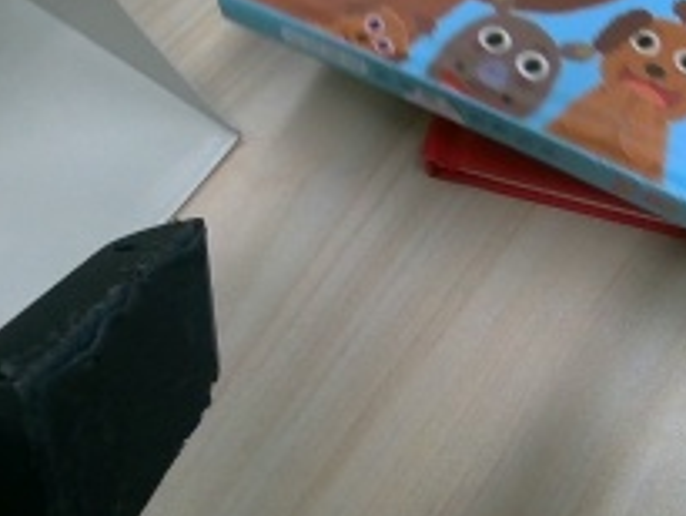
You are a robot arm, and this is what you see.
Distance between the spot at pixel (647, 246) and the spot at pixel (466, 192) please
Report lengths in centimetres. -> The spot at pixel (647, 246) and the spot at pixel (466, 192) are 4.5 cm apart.
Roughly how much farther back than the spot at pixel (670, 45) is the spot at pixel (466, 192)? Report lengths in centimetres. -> Compared with the spot at pixel (670, 45), the spot at pixel (466, 192) is farther from the lens by 2.7 cm.
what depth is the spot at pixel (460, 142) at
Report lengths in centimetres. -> Relative to the camera, the spot at pixel (460, 142) sits at a depth of 16.7 cm.
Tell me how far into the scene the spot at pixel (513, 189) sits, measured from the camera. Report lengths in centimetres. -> The distance from the camera to the spot at pixel (513, 189) comes out to 16.7 cm.
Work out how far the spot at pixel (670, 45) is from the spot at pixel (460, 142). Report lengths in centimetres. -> The distance of the spot at pixel (670, 45) from the spot at pixel (460, 142) is about 5.2 cm.
